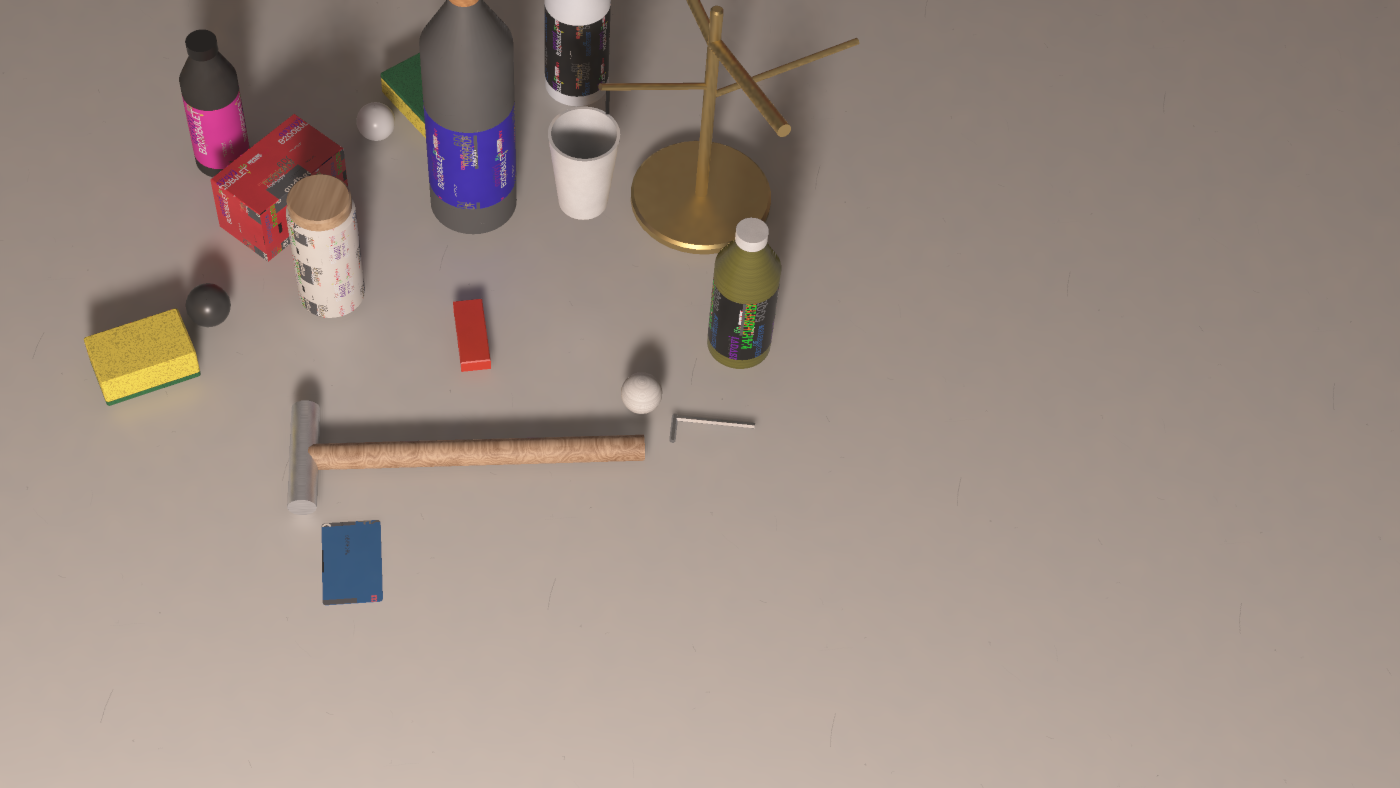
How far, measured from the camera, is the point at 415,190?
224.7 centimetres

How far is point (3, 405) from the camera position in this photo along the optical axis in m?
2.072

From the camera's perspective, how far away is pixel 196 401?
6.846 ft

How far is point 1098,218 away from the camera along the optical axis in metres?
2.276

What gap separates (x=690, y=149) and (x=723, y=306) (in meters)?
0.272

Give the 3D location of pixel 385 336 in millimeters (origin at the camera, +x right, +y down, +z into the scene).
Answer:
(-308, -56, 2142)

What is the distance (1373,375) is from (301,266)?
1.061m

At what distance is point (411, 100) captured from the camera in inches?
89.63

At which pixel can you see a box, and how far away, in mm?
(270, 181), 2147 mm

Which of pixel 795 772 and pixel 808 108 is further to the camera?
pixel 808 108

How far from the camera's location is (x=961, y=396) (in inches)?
84.21

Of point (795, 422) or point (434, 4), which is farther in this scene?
point (434, 4)

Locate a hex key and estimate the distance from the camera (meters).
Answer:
[704,421], 2.100 meters

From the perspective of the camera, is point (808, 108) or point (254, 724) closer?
point (254, 724)

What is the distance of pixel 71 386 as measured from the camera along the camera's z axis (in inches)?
82.22

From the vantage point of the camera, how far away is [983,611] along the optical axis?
2.004 metres

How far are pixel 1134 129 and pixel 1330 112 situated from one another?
22.2 cm

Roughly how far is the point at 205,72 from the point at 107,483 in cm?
41.4

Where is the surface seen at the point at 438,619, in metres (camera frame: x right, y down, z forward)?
(-0.235, 0.203, 1.969)
